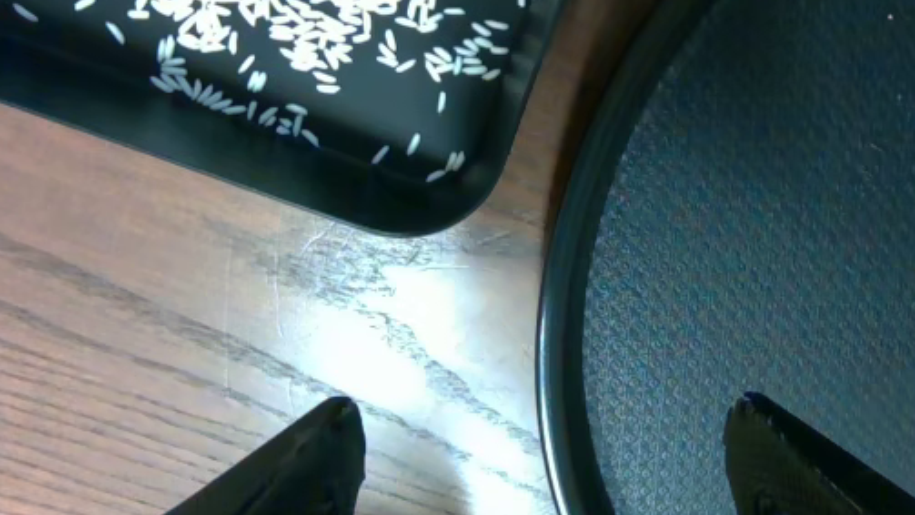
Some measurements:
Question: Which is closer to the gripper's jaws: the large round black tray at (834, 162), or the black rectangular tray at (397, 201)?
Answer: The black rectangular tray

